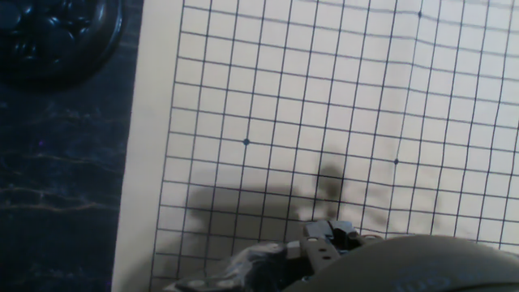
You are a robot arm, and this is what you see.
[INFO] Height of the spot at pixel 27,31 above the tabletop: 4.3 centimetres
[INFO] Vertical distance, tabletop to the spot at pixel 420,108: 0.0 centimetres
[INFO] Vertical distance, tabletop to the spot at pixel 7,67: 4.6 centimetres
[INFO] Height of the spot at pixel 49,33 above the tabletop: 4.1 centimetres
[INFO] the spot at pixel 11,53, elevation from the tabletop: 4.4 centimetres
